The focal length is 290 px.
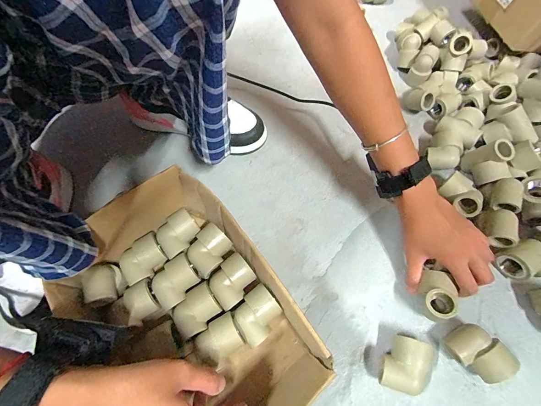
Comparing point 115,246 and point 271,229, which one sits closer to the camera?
point 115,246

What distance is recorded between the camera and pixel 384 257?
0.413 m

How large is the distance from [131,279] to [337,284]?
0.909ft

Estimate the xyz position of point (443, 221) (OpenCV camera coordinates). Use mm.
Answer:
(208, 22, 344)

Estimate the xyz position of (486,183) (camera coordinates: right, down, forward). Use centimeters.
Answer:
(32.7, -3.0, 43.4)

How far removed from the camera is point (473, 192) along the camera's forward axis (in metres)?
0.405

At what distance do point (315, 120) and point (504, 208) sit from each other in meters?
0.317

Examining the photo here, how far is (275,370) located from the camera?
0.353 m

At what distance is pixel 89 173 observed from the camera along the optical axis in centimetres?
47.7

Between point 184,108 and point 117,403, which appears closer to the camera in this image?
point 117,403

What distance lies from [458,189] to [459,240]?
11.3 centimetres

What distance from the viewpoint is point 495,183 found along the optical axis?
1.362 feet

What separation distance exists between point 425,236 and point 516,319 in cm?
16.6

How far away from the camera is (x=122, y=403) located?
21.6 cm

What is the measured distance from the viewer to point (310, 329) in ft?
0.926

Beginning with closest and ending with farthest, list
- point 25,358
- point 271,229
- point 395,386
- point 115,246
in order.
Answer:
point 25,358 < point 395,386 < point 115,246 < point 271,229

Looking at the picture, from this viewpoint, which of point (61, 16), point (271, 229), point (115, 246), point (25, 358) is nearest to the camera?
point (61, 16)

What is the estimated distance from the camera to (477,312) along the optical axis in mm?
376

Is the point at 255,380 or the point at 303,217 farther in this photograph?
the point at 303,217

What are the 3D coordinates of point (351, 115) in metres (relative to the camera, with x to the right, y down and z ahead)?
(0.093, -0.101, 0.329)

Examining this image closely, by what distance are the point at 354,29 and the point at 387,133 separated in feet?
0.370

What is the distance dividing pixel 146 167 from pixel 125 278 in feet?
0.649

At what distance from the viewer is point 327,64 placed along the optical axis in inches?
11.76
